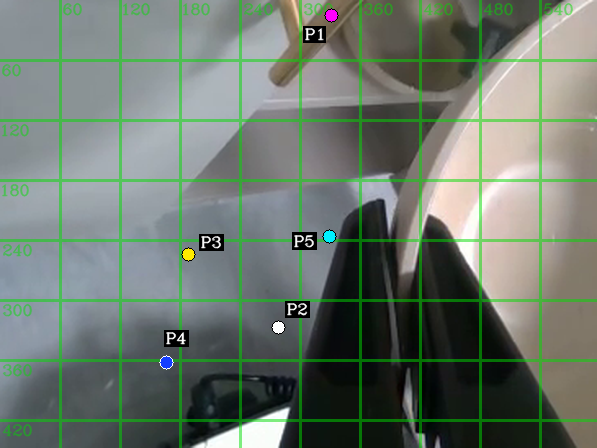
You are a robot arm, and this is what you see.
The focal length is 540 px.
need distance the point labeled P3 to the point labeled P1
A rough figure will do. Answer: approximately 616mm
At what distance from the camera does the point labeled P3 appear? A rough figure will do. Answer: approximately 805mm
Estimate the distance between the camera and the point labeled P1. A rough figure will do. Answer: approximately 230mm
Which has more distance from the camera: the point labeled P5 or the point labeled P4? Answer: the point labeled P5
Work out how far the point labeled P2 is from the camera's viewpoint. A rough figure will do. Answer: approximately 840mm
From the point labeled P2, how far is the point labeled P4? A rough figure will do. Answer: approximately 176mm
